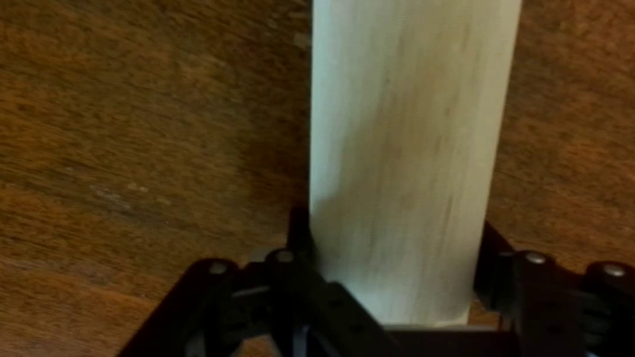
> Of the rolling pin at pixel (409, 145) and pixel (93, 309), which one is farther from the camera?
pixel (93, 309)
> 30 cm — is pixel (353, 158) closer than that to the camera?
Yes
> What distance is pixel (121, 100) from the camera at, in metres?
0.158
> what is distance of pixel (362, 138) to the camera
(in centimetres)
11.9
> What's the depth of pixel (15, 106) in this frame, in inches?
6.2
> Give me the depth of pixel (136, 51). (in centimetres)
15.3
